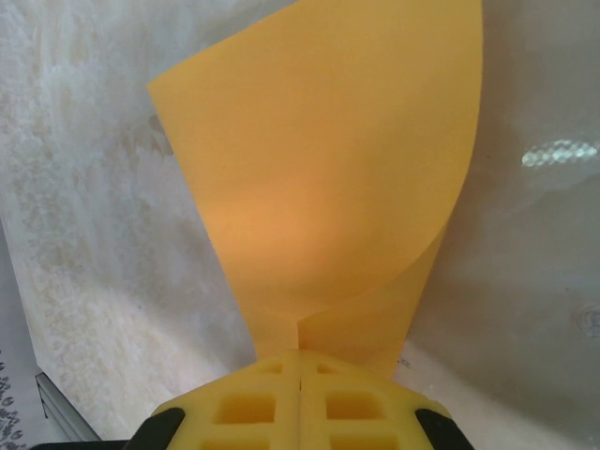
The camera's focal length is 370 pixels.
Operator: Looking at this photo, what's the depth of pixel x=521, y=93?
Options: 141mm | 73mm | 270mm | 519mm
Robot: 73mm
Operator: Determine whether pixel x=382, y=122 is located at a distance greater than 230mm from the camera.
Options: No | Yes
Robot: No
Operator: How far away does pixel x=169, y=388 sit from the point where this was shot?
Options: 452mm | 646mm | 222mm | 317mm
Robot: 222mm
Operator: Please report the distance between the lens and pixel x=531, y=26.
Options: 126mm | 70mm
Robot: 70mm
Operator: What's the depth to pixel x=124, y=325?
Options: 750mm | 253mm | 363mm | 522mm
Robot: 253mm
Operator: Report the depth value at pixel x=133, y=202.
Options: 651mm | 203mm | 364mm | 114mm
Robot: 203mm
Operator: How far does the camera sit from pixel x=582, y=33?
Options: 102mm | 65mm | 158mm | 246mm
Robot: 65mm
